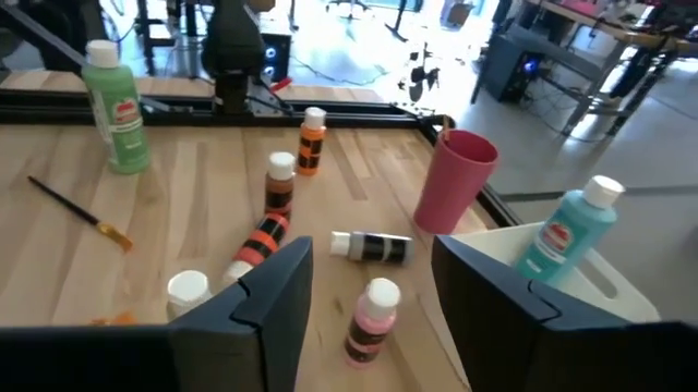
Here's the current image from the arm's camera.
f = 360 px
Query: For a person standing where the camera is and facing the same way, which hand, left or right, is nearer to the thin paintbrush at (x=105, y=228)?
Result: Left.
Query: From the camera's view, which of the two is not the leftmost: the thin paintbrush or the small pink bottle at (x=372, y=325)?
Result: The small pink bottle.
